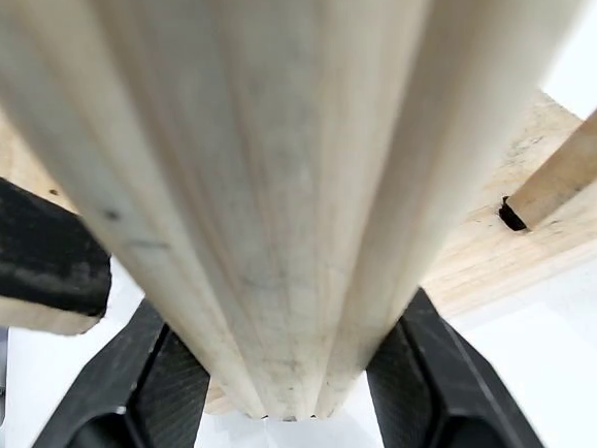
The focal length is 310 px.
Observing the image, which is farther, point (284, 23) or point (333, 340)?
point (333, 340)

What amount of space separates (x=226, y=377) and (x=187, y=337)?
0.023m

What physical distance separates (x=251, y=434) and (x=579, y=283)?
171mm

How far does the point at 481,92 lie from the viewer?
0.035m

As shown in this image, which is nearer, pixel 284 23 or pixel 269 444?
pixel 284 23

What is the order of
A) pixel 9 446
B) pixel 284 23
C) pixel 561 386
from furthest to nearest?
pixel 9 446
pixel 561 386
pixel 284 23

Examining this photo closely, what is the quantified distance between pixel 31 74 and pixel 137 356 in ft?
0.155

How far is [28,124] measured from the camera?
0.110 ft

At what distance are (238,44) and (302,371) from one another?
66mm

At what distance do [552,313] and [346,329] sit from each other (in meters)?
0.136

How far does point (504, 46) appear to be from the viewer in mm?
32

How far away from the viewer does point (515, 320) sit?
0.473ft

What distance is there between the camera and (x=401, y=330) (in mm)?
61

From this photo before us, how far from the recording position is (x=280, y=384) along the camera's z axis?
7.9 centimetres

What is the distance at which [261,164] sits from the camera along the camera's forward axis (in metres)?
0.037

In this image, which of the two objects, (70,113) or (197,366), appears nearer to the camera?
(70,113)

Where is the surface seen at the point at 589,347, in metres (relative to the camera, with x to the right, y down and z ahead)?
(0.125, 0.053, 0.133)

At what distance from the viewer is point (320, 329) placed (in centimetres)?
5.9

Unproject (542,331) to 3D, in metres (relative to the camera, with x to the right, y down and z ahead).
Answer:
(0.110, 0.049, 0.140)

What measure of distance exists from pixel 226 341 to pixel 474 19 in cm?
6.0

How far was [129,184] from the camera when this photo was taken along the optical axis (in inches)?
1.50

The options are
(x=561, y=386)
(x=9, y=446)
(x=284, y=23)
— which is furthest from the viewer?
(x=9, y=446)

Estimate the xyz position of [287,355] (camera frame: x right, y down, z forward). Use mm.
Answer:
(-2, 28, 65)
